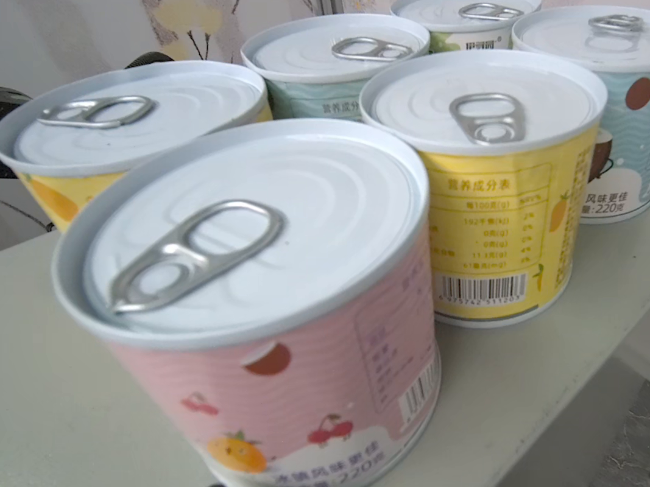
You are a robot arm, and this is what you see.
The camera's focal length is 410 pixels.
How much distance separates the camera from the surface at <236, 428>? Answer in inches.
approximately 3.3 inches
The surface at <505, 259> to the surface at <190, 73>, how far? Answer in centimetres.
approximately 13.6 centimetres
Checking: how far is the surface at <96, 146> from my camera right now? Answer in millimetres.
approximately 142 millimetres
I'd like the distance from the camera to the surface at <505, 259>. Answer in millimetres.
approximately 112 millimetres
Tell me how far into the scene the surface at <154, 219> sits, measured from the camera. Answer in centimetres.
approximately 10.4 centimetres
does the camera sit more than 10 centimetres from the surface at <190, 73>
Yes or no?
yes
